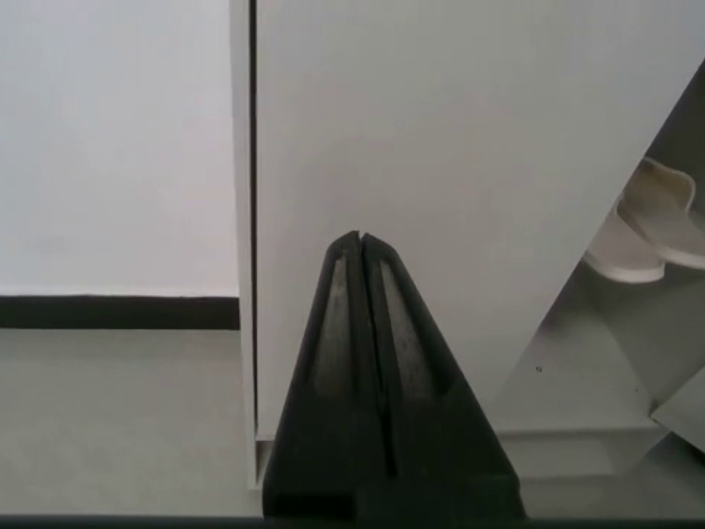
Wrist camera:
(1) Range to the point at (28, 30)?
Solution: Depth: 41.5 centimeters.
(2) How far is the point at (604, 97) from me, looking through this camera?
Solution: It's 25.0 centimeters away.
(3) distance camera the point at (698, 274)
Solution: That's 50.1 centimeters.
